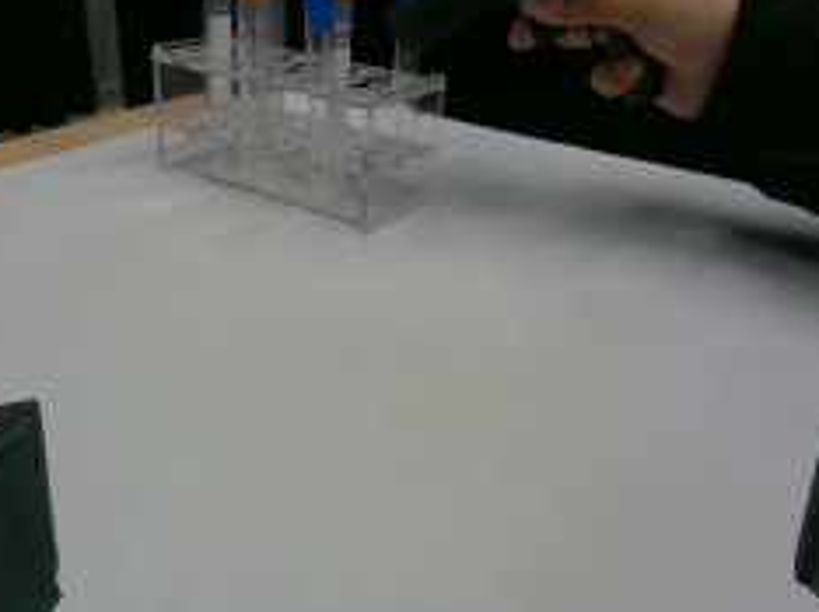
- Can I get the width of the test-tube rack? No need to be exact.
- 83 mm
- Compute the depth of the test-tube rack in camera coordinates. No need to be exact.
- 425 mm
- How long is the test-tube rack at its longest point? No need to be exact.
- 169 mm
